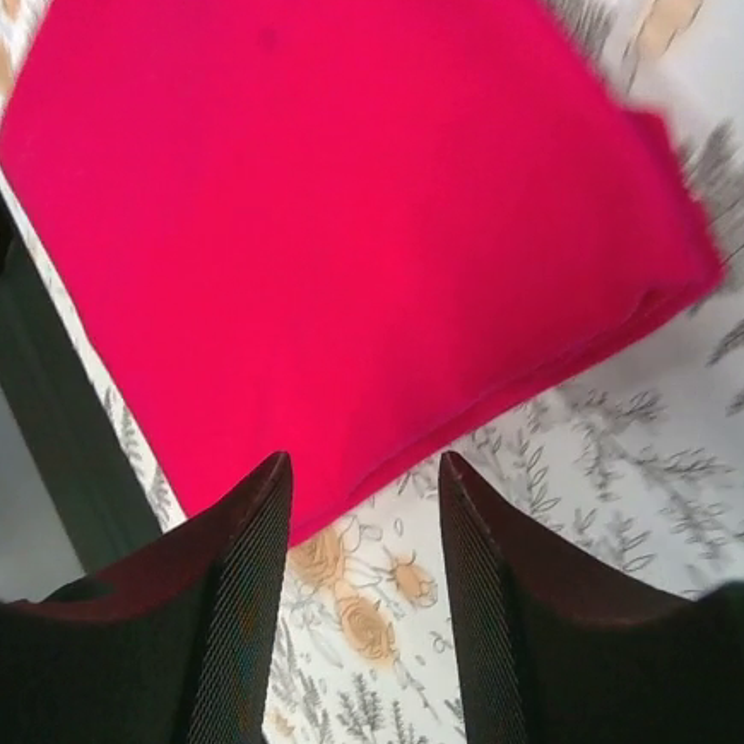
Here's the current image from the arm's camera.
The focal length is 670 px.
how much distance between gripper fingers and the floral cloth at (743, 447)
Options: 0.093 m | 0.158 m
0.093 m
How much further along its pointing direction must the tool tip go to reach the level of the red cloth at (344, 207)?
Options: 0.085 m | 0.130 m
0.085 m
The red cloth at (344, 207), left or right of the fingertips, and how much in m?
0.007 m to the left
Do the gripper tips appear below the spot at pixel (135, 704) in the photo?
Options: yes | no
no
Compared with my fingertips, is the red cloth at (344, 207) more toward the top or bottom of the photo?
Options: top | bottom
top
